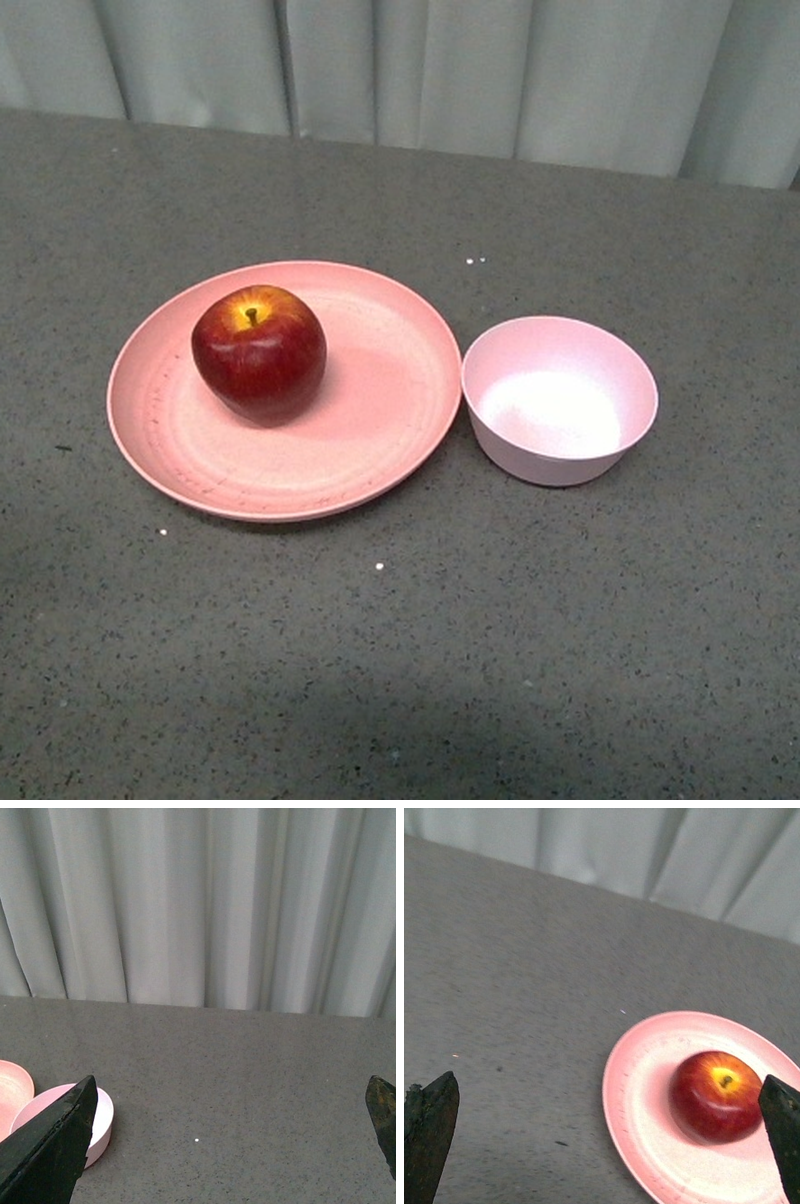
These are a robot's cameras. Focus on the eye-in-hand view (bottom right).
[request] What horizontal-and-vertical displacement aligns the gripper with the apple at (716, 1096)? Use mm. Answer in a sentence.
[reply] Shift 106 mm to the right and 130 mm down.
[request] Should the arm shift up or down, in the image from its camera, to be aimed at the plate at (645, 1141)? Tell me briefly.
[reply] Down, as the camera sees it.
[request] The plate at (645, 1141) - right of the hand or not? Write 1 for yes and 0 for no.
[reply] 1
[request] What is the projected distance from the fingertips to the plate at (645, 1141) along the approach direction? Use mm. Tell me briefly.
[reply] Estimated 149 mm.
[request] How far forward is the apple at (716, 1096), measured from the fingertips along where the gripper points? Use mm. Tell me briefly.
[reply] Roughly 140 mm.
